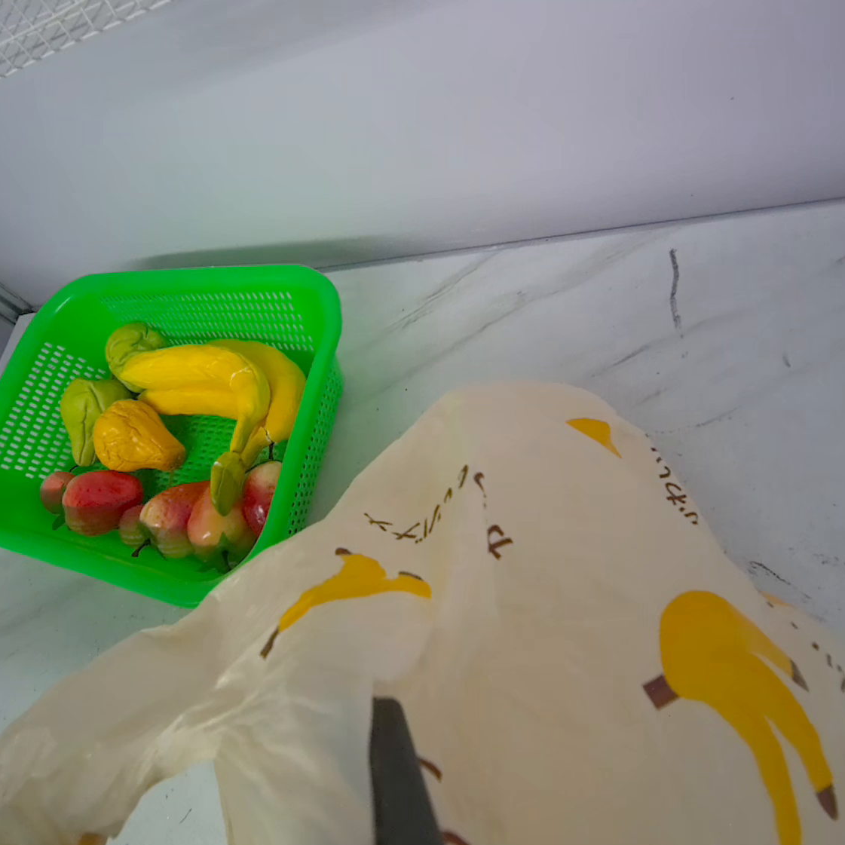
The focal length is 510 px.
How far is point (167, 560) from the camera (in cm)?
43.5
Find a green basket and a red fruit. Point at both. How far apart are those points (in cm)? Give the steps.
Green basket: pixel (278, 306), depth ≈ 45.3 cm
Red fruit: pixel (97, 497), depth ≈ 47.9 cm
Difference in the image plane ≈ 23.9 cm
Depth difference = 47.9 - 45.3 = 2.6 cm
Total distance = √(difference in the image plane² + depth difference²) = √(23.9² + 2.6²) = 24.0 cm
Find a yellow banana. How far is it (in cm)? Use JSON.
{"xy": [283, 375], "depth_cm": 44.0}
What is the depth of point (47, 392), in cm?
54.5
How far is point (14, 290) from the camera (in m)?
0.741
